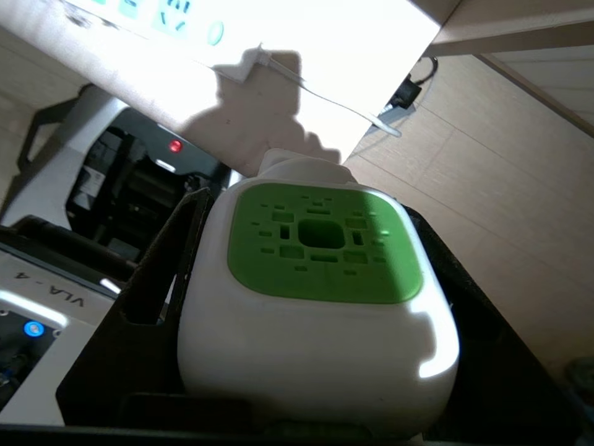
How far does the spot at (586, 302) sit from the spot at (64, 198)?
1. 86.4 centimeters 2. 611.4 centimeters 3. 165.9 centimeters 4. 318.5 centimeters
3

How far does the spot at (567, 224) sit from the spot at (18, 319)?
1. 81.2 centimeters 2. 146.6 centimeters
2

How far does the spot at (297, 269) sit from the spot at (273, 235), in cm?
1.0 centimeters.

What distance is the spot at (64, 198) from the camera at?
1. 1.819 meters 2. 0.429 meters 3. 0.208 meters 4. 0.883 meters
4

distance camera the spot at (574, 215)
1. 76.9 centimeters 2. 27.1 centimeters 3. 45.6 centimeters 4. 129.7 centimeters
4

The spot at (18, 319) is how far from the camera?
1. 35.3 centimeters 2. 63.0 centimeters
1

